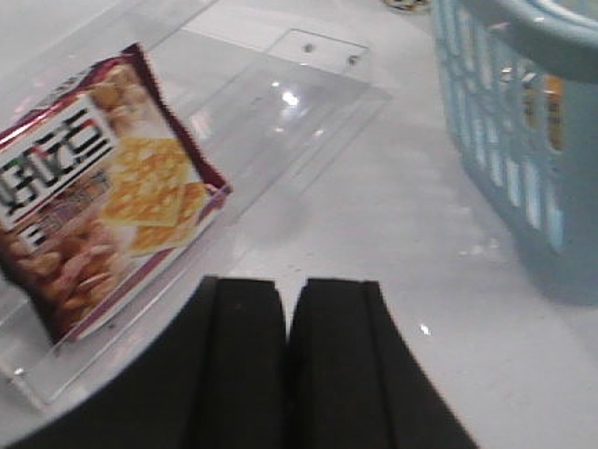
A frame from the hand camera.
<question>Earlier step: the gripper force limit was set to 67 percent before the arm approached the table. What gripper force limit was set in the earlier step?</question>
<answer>67 percent</answer>
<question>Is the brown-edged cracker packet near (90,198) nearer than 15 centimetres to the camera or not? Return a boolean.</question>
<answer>false</answer>
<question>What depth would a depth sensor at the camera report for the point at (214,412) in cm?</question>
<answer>8.4 centimetres</answer>
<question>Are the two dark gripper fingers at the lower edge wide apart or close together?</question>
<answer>Close together</answer>
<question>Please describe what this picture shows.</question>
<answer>A snack packet with pictures of crackers and nuts rests on a clear plastic holder on a pale surface, with a blue slatted basket at the right and dark gripper fingers at the bottom.</answer>
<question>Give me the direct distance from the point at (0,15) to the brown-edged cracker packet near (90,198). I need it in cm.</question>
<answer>46.9 centimetres</answer>
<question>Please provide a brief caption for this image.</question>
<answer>Snack packet on a clear holder beside a blue basket</answer>
